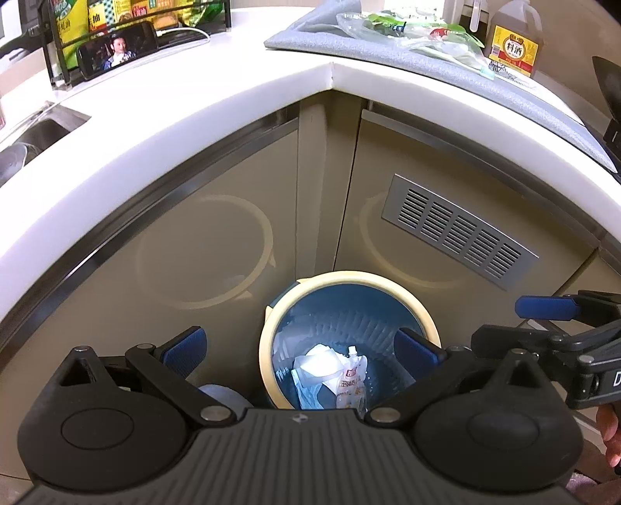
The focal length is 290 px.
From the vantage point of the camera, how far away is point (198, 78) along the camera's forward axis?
23.7 centimetres

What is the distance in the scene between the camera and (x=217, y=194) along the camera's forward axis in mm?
263

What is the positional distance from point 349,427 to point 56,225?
0.184m

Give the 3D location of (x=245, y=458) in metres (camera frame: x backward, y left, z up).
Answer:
(-0.046, 0.011, -0.038)

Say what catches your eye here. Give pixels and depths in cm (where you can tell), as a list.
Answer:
- white counter (193, 108): 18.2 cm
- white spouted pouch (351, 379): 62.9 cm
- sink (30, 136)
- brown bottle (512, 42)
- metal vent grille (458, 232): 35.2 cm
- phone (116, 51): 33.9 cm

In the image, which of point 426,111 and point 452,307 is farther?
point 452,307

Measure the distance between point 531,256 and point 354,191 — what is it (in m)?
0.278

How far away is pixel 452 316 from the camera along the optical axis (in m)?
0.457

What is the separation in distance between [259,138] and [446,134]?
0.209 meters

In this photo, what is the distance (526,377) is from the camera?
69 millimetres

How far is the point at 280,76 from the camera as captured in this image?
0.234m

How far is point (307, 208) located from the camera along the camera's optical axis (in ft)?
1.474

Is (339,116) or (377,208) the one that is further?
(377,208)

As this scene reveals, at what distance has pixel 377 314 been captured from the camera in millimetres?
535

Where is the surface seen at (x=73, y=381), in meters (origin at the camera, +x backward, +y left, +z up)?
(-0.068, 0.077, -0.041)

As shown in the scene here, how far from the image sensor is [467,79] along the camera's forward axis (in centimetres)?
24.7

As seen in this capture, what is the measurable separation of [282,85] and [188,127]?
0.111 m

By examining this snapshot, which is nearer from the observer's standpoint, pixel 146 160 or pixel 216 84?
pixel 146 160
